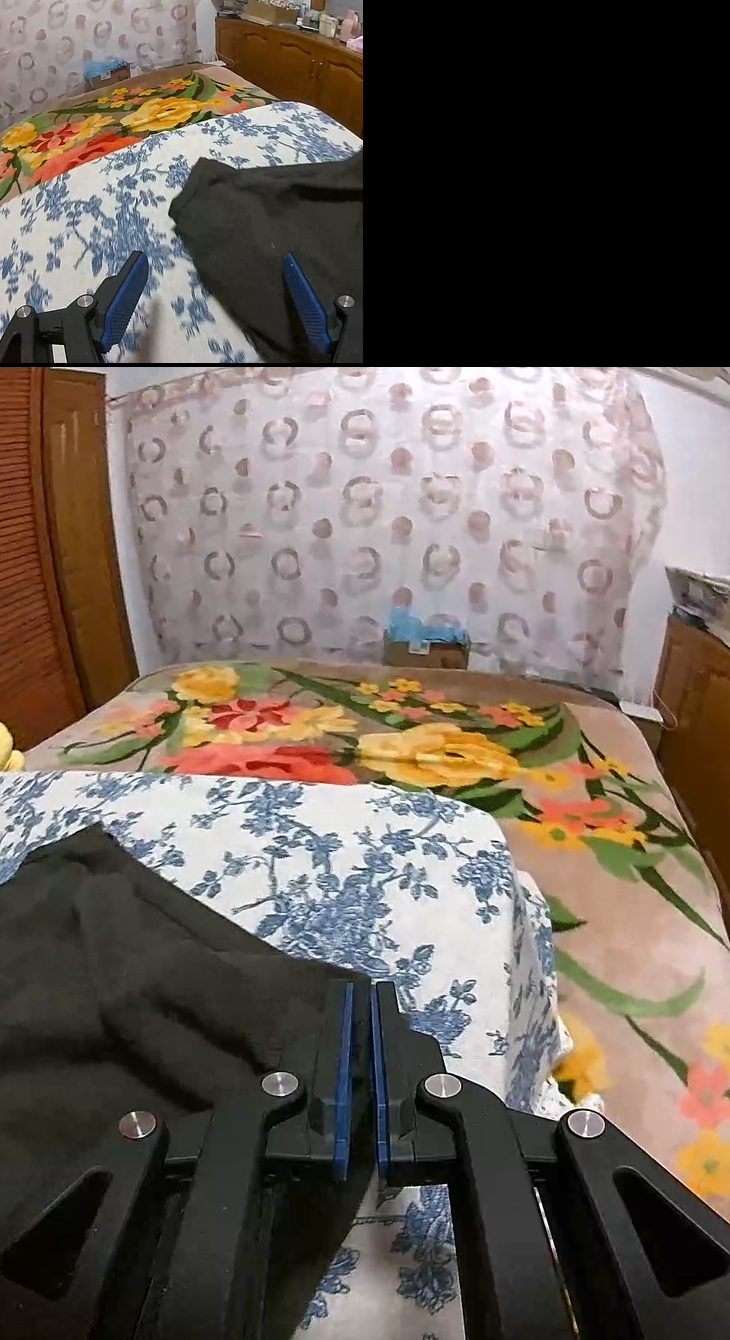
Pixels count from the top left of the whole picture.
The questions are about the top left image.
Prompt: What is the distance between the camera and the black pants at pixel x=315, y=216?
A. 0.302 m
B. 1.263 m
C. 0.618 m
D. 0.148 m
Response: D

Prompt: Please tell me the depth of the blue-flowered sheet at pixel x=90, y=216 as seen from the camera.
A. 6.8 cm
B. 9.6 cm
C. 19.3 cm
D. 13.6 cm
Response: C

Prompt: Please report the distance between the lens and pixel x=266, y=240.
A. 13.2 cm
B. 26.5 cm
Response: A

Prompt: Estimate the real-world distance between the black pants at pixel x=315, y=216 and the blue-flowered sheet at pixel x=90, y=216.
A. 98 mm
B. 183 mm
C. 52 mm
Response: B

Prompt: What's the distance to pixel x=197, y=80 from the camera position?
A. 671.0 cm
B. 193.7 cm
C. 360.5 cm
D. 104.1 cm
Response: D

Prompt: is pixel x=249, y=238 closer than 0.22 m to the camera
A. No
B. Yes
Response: B

